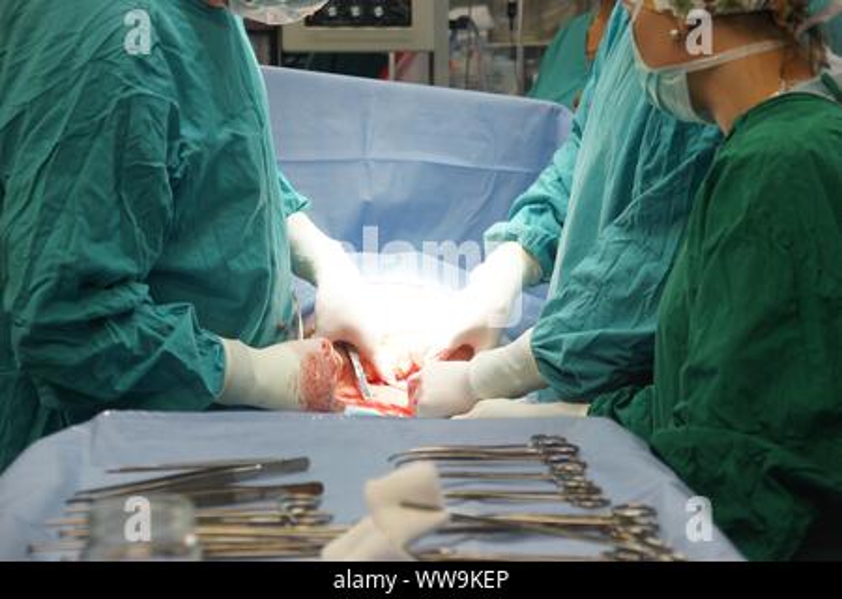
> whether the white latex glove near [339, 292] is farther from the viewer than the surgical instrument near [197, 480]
Yes
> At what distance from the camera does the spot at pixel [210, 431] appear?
133 cm
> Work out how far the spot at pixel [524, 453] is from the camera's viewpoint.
131 cm
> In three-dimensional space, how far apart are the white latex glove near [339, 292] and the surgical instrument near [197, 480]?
72 cm
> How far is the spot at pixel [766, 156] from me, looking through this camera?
134 cm
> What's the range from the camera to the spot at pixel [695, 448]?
131 cm
